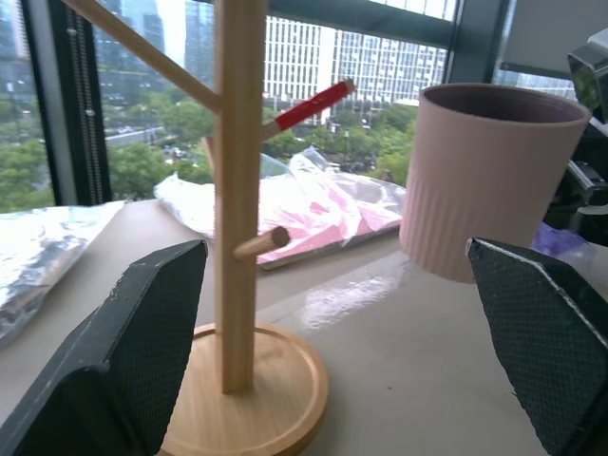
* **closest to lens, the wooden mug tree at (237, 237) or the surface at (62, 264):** The wooden mug tree at (237, 237)
